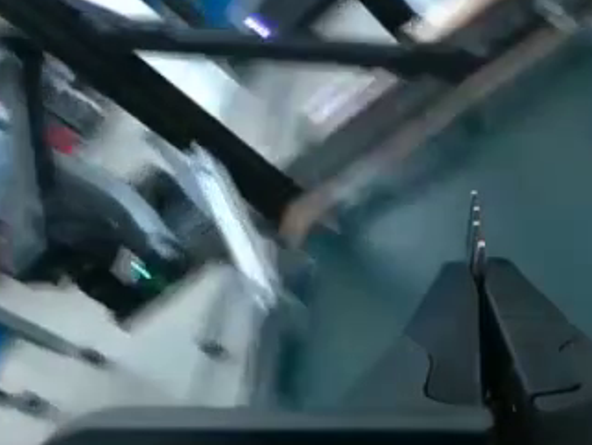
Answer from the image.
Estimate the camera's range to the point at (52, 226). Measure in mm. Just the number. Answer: 616
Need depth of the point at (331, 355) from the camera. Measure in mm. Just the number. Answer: 420
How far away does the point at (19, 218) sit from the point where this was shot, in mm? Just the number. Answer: 609
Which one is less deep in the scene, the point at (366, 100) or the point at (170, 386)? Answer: point at (366, 100)
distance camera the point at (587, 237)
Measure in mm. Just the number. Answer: 301
